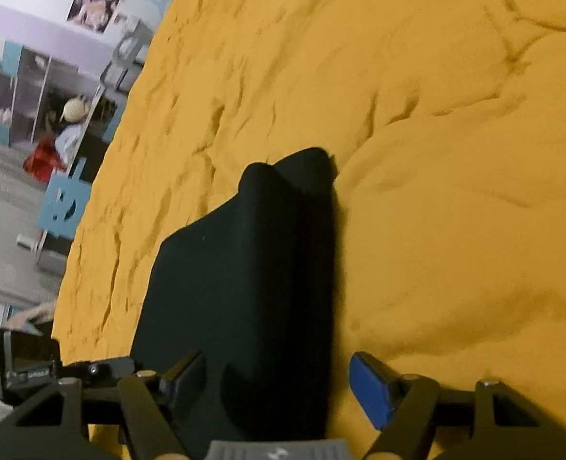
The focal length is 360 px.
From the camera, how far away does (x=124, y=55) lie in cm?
167.5

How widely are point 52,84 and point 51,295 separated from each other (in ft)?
5.531

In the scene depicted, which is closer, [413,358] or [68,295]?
[413,358]

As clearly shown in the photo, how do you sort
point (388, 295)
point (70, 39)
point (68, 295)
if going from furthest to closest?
point (70, 39)
point (68, 295)
point (388, 295)

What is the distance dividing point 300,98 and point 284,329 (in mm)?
196

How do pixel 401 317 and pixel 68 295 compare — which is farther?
pixel 68 295

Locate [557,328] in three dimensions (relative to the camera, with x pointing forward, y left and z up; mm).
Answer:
(89, -90, -29)

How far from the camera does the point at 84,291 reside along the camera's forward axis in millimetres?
779

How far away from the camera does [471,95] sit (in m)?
0.152

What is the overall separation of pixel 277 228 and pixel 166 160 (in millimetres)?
433

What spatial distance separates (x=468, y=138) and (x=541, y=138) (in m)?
0.036

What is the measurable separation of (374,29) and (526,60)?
0.135 m

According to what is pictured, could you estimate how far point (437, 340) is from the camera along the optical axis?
124mm

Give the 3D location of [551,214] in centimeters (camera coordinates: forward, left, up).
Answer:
(10.5, -9.7, 0.9)

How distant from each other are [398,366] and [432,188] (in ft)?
0.262

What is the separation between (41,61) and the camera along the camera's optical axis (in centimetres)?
179.0

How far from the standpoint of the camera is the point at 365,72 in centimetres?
22.7

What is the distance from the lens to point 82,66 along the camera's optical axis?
72.53 inches

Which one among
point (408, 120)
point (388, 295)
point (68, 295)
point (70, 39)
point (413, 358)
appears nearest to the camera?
point (413, 358)

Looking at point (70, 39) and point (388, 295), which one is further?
point (70, 39)

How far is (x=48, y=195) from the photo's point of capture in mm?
1917

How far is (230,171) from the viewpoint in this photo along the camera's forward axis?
33.3cm

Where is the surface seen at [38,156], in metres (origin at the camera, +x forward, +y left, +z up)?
(2.422, 1.973, 0.658)
